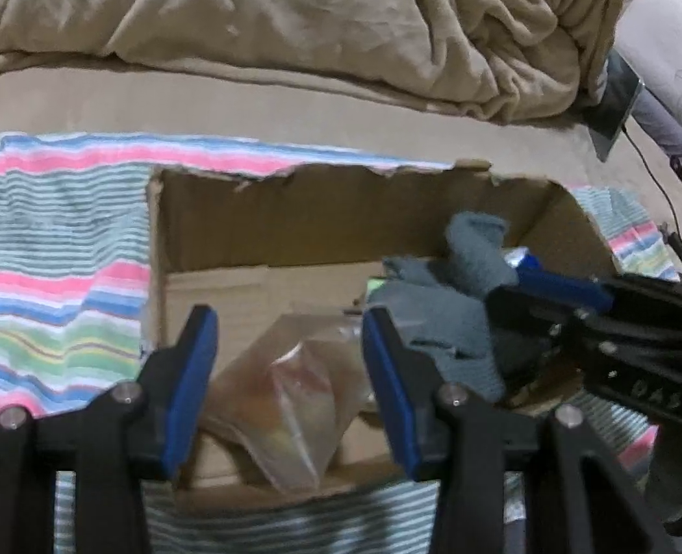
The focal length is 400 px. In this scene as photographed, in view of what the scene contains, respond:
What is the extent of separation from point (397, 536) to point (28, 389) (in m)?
0.18

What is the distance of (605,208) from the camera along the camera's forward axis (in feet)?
1.27

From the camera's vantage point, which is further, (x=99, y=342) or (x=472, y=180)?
(x=472, y=180)

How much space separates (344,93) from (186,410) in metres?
0.38

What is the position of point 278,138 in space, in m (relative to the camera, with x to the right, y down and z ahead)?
(-0.052, -0.117, 0.321)

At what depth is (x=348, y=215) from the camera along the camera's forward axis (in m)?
0.20

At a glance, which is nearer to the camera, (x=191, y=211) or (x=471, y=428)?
(x=471, y=428)

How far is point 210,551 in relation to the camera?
0.13 meters

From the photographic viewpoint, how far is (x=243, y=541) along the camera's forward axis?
136 mm

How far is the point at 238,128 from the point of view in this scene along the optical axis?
312 millimetres

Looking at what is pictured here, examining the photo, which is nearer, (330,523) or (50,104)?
(330,523)

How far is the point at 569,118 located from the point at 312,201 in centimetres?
69.5

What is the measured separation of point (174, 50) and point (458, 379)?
362 mm

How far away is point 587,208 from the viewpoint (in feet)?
1.23

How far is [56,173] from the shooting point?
18.9cm

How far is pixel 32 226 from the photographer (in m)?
0.18

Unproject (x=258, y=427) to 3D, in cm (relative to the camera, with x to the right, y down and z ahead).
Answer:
(-2.5, 5.0, 12.3)
